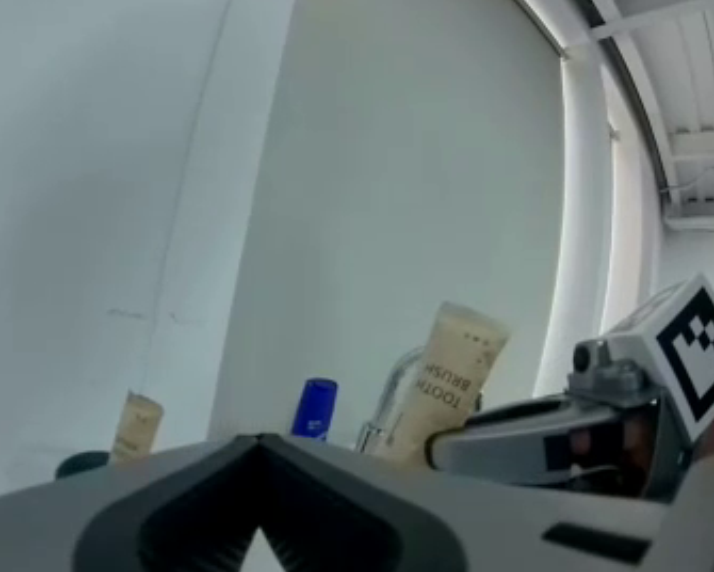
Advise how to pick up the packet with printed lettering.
Grip it gently around the middle so the thin packaging isn't crushed or torn.
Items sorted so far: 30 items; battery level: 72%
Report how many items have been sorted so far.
30 items
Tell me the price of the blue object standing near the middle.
I can't tell its price from the photo.
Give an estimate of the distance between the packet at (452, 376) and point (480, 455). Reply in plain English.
Somewhere around 47 mm.
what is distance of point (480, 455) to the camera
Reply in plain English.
Somewhere near 169 mm.
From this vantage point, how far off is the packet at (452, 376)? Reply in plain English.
The camera is 193 mm from the packet at (452, 376).
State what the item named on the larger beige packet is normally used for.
Cleaning teeth
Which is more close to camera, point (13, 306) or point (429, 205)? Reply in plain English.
Point (13, 306) is nearer.
